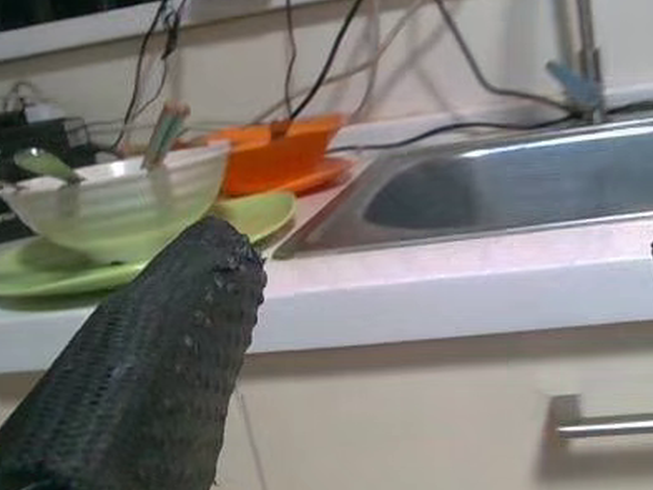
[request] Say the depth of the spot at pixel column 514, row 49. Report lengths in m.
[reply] Approximately 0.840 m.
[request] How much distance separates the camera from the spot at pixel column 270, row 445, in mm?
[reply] Approximately 450 mm.
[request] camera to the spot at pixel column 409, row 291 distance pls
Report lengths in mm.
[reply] Approximately 381 mm.
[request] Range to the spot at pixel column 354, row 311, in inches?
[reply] Approximately 15.5 in.
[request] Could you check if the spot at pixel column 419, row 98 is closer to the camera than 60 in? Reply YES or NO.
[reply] YES.
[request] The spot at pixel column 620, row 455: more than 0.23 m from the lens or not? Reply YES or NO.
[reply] YES.
